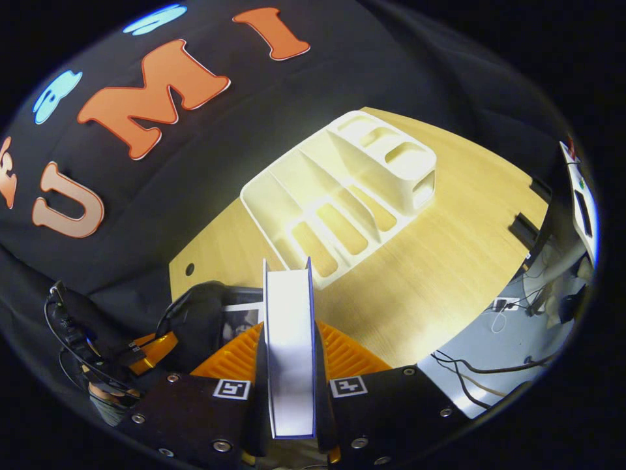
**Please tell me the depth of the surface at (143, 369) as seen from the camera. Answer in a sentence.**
That's 16.3 centimeters.

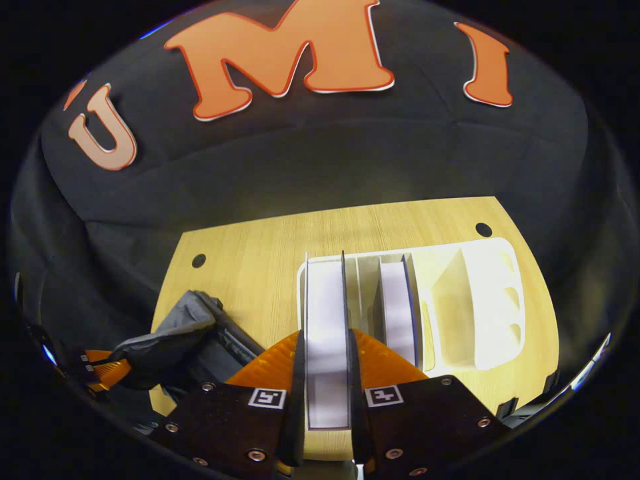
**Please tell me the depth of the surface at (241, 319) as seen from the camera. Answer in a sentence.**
That's 46.4 centimeters.

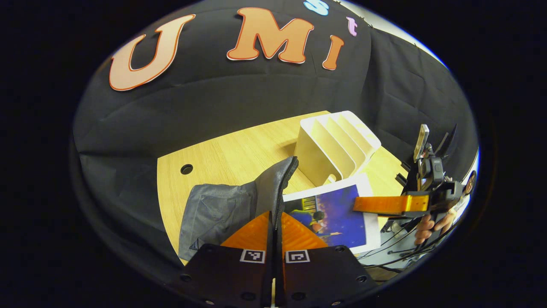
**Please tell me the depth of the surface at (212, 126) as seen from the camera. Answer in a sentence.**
That's 52.4 centimeters.

